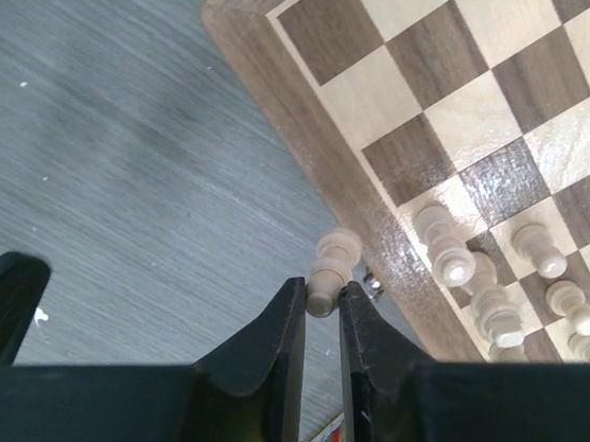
Is the spot at pixel 522,310 nearer than 110 mm to the camera or not? Answer yes or no. no
camera to the spot at pixel 552,91 distance pls
(Unit: millimeters) 175 mm, roughly.
Camera-to-spot at pixel 411,124 range in millimeters? Looks like 187 mm.
distance from camera to the spot at pixel 133,0 in millimeters? 206 mm.
Give me the depth of the spot at pixel 371,39. (Unit: millimeters) Its depth is about 177 mm.
From this vantage point, how far off is the spot at pixel 451,276 in millimeters? Looks like 158 mm.
Compute the depth of the spot at pixel 192,139 in camera coordinates. (Unit: millimeters) The camera is 225 mm from the spot at pixel 192,139.
